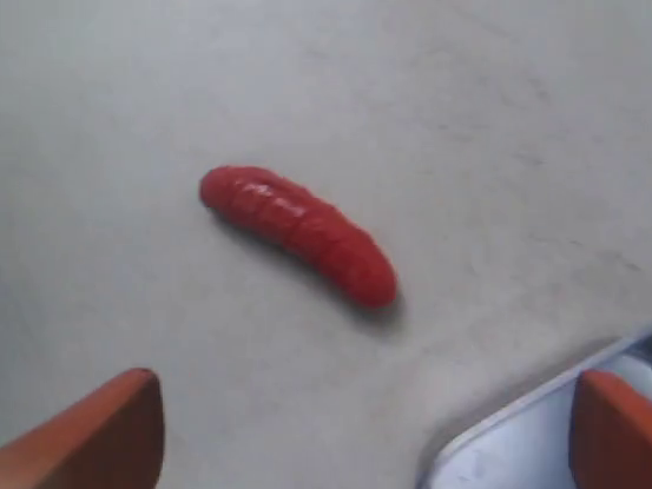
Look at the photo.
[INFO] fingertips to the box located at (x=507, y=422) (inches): 6.1
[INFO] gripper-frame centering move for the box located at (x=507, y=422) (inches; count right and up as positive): [2.4, -3.4]
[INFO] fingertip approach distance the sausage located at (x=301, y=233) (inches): 4.9
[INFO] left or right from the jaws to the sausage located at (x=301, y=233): left
